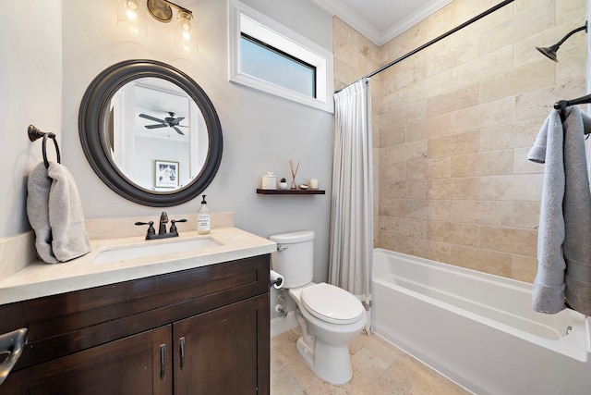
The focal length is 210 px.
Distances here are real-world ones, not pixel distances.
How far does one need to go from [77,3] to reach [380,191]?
273 cm

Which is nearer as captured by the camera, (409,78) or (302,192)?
(302,192)

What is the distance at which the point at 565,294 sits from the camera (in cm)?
71

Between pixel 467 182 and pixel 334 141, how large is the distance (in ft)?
4.00

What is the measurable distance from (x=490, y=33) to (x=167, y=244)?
2848 mm

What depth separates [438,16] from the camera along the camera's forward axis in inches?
78.9

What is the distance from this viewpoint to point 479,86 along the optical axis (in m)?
1.79

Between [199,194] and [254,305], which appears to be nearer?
[254,305]

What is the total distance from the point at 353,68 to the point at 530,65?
4.49ft

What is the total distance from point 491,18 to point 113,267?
9.70 ft

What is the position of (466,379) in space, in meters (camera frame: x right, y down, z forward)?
(1.04, 1.10, 1.28)

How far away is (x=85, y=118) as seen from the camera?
3.54 ft

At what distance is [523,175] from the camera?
1584 mm

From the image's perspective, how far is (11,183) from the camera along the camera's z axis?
0.70 meters

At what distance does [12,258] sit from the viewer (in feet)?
2.15

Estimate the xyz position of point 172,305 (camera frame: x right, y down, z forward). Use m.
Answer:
(-0.46, 0.40, 0.79)

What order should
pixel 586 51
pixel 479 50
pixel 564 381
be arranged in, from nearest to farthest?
pixel 564 381 < pixel 586 51 < pixel 479 50

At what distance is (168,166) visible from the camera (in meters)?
1.28

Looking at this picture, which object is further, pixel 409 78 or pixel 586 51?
pixel 409 78

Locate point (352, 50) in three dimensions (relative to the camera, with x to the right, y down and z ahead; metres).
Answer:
(0.60, -1.55, 2.22)

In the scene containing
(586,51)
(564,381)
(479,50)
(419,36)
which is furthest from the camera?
(419,36)

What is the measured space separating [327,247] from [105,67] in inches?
79.6

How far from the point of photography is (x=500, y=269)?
169cm
